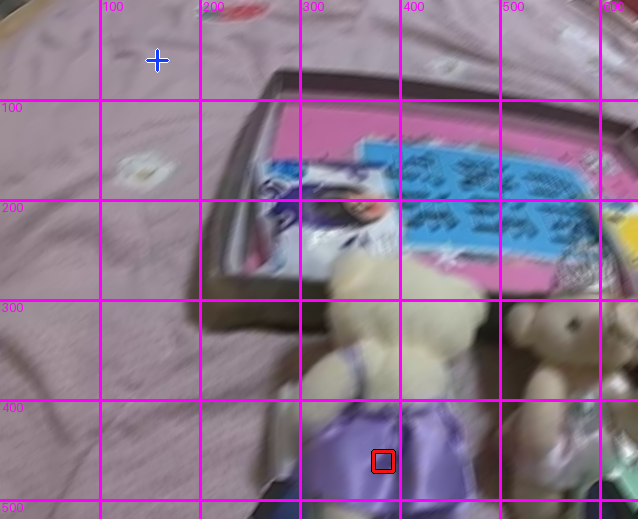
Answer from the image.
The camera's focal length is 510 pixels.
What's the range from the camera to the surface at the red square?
Roughly 146 mm
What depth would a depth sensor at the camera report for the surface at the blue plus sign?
Roughly 415 mm
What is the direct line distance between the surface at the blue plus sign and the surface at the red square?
Roughly 397 mm
